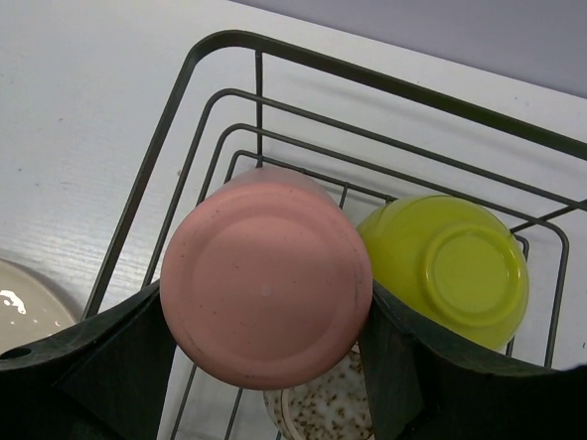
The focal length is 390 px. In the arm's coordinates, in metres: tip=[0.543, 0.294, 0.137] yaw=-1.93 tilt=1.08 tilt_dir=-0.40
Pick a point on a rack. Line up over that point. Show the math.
Rack: pixel (264, 47)
Going straight down, the gripper lands at: (268, 284)
Gap right in the image ≈ -0.003 m
Gap up in the image ≈ 0.102 m
Image right, in the arm's axes = (cos(yaw), sin(yaw)) = (cos(-1.93), sin(-1.93)) = (-0.352, -0.936)
Image up, in the arm's axes = (-sin(yaw), cos(yaw)) = (0.936, -0.352)
Move = gap right · image right + gap up · image up = -0.003 · (-0.352, -0.936) + 0.102 · (0.936, -0.352) = (0.097, -0.033) m
New position = tip + move = (0.543, 0.294) + (0.097, -0.033) = (0.640, 0.261) m
Length of the move = √(0.097² + (-0.033)²) = 0.102 m
Lined up already (within 0.02 m)? 0.102 ≥ 0.02, so no
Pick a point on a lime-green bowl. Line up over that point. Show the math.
Lime-green bowl: pixel (443, 253)
Going straight down, the gripper lands at: (268, 284)
Gap right in the image ≈ 0.091 m
Gap up in the image ≈ 0.020 m
Image right, in the arm's axes = (cos(yaw), sin(yaw)) = (cos(-1.93), sin(-1.93)) = (-0.352, -0.936)
Image up, in the arm's axes = (-sin(yaw), cos(yaw)) = (0.936, -0.352)
Move = gap right · image right + gap up · image up = 0.091 · (-0.352, -0.936) + 0.020 · (0.936, -0.352) = (-0.013, -0.092) m
New position = tip + move = (0.543, 0.294) + (-0.013, -0.092) = (0.530, 0.202) m
Length of the move = √((-0.013)² + (-0.092)²) = 0.093 m
Lined up already (within 0.02 m)? 0.093 ≥ 0.02, so no
